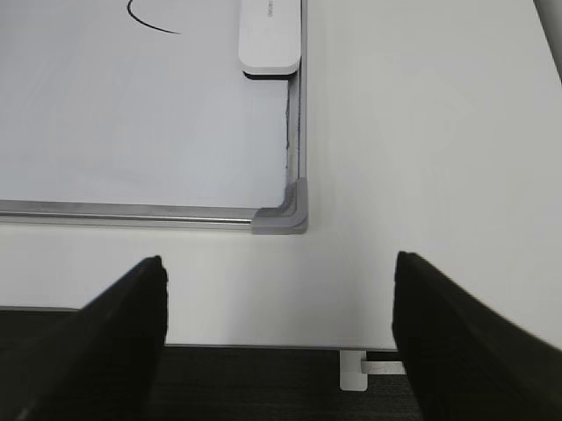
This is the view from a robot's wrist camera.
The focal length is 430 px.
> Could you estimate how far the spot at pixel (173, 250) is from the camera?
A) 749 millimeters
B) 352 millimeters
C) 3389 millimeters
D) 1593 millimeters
B) 352 millimeters
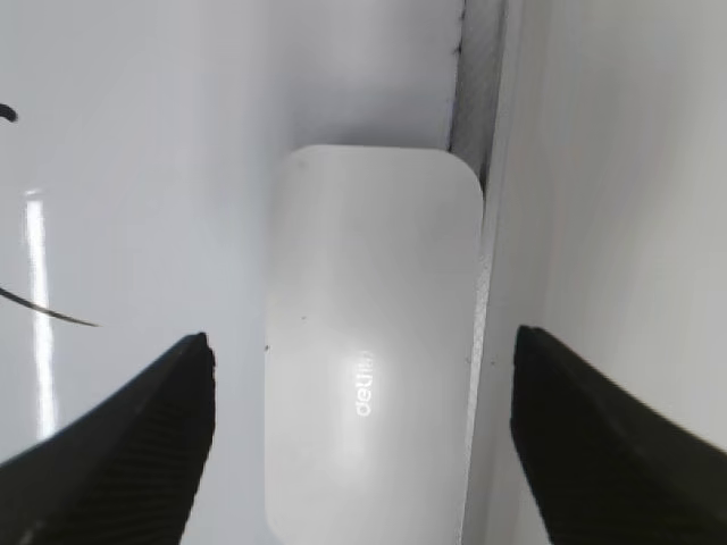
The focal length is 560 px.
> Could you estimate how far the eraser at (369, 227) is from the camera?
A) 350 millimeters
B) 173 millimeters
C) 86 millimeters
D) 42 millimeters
B) 173 millimeters
